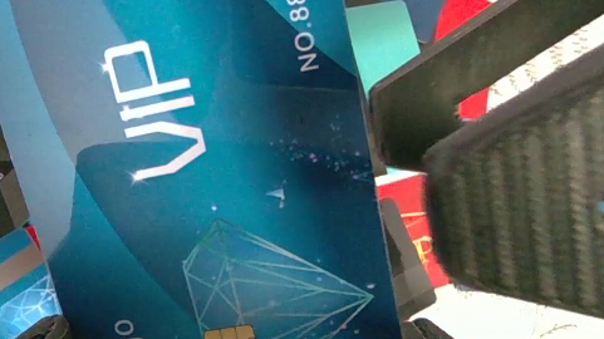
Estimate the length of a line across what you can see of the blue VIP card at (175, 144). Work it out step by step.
True span: about 5.3 cm
Opposite edges: (18, 174), (360, 111)
Span in the image = sqrt((360 - 18)^2 + (174 - 111)^2) = 348 px
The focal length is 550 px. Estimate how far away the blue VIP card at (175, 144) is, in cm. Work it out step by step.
Distance = focal length * true span / span in the image = 550 * 5.3 / 348 = 8.4 cm
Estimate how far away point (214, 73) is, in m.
0.079
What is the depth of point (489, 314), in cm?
26.2
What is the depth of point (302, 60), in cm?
7.8
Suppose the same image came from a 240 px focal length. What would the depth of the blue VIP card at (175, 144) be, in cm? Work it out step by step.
Distance = focal length * true span / span in the image = 240 * 5.3 / 348 = 3.7 cm
